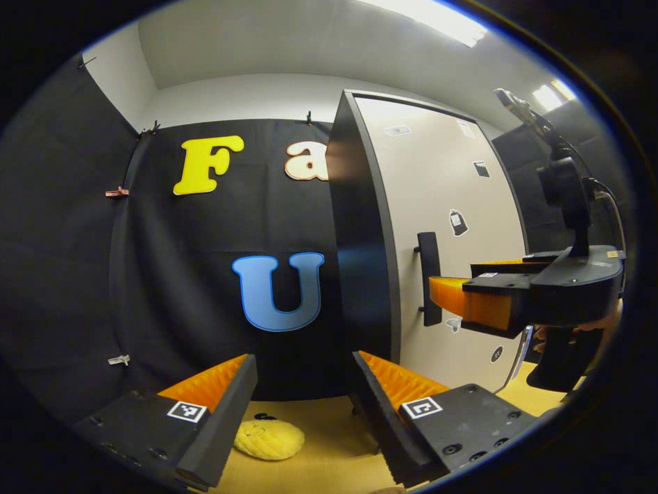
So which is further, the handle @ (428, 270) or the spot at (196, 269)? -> the spot at (196, 269)
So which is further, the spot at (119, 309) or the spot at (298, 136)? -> the spot at (298, 136)
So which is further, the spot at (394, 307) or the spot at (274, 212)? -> the spot at (274, 212)
